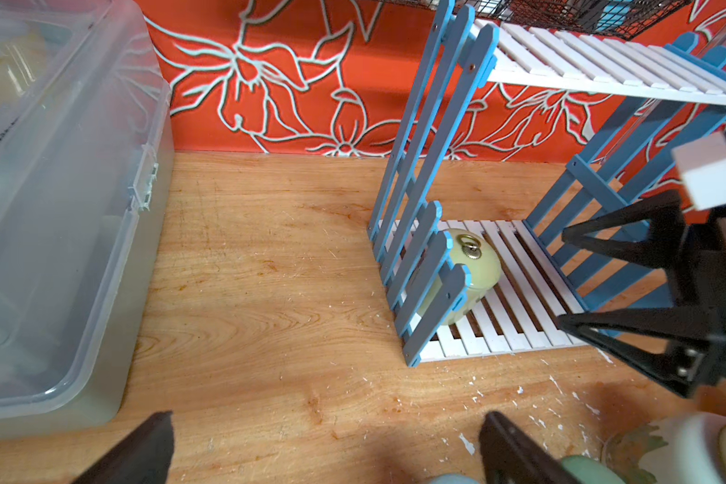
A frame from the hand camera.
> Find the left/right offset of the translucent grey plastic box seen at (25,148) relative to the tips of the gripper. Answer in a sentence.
It's 7.5 in left.
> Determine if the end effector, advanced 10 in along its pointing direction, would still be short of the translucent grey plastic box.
No.
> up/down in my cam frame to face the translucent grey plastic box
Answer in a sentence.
It has to go up to point at the translucent grey plastic box.
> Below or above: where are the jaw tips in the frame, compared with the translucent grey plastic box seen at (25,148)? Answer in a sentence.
The jaw tips appear below the translucent grey plastic box seen at (25,148) in the frame.
